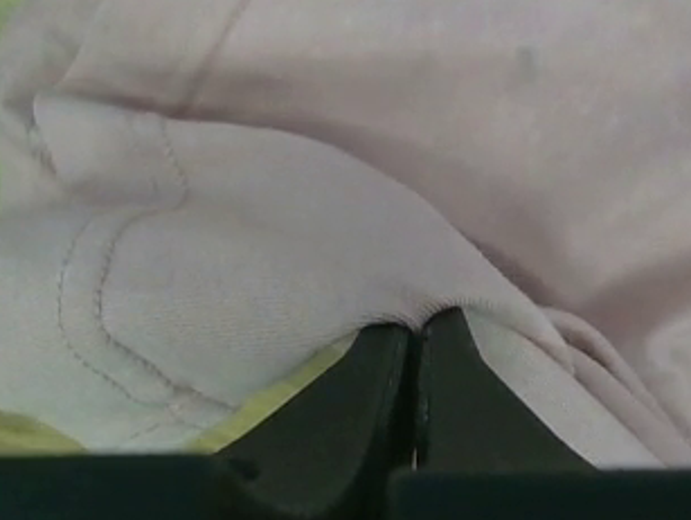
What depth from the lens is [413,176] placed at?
0.22 meters

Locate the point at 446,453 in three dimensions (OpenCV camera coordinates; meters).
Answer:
(0.009, 0.018, 0.081)

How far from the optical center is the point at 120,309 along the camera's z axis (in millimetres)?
179

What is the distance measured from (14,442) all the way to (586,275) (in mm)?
160

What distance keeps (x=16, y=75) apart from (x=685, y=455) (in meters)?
0.19

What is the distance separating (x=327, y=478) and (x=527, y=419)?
2.5 cm

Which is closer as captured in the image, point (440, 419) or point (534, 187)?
point (440, 419)

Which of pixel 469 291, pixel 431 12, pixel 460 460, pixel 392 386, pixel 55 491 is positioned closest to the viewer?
pixel 55 491

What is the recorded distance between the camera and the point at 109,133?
0.20m

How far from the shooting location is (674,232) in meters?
0.22

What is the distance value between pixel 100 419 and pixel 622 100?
0.460 feet

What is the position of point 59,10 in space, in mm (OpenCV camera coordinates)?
(-66, -58, 210)

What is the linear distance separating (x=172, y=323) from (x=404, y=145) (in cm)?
7.3

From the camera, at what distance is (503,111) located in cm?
21.0

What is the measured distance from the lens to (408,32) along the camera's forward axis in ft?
0.67

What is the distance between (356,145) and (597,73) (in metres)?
0.06

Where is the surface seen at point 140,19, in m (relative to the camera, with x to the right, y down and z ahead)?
(-0.047, -0.056, 0.207)

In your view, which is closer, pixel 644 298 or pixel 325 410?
pixel 325 410

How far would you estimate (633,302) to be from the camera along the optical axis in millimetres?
221

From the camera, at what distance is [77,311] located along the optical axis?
0.600 ft

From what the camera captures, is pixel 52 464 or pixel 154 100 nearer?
pixel 52 464

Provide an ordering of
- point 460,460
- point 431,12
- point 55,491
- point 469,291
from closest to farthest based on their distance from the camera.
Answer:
1. point 55,491
2. point 460,460
3. point 469,291
4. point 431,12

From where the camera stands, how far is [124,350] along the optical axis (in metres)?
0.18
